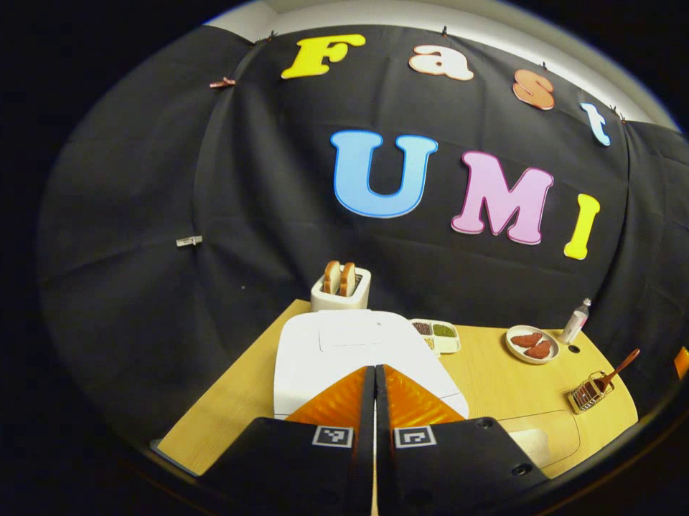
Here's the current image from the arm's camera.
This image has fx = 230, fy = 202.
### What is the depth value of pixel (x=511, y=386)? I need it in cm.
36.4cm.

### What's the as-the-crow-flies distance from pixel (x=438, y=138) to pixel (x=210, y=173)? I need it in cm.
79.2cm.

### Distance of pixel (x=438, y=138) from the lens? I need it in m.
0.579m.

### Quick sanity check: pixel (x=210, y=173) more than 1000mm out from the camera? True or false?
False.

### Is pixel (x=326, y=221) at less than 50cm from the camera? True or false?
False.

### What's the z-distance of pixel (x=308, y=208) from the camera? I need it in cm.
73.3cm.

